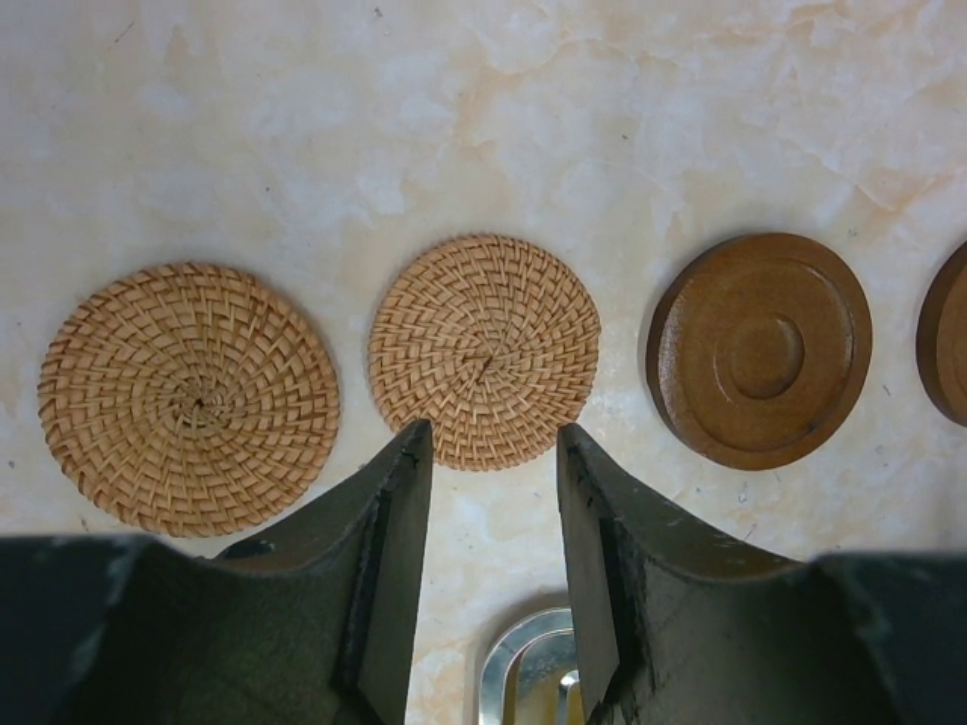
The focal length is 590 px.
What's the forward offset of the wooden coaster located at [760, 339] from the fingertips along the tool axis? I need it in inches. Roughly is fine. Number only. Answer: 4
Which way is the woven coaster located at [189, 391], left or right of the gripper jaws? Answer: left
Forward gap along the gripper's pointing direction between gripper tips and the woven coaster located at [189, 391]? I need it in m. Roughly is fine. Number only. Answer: 0.05
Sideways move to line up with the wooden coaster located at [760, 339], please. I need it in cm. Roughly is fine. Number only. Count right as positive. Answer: +12
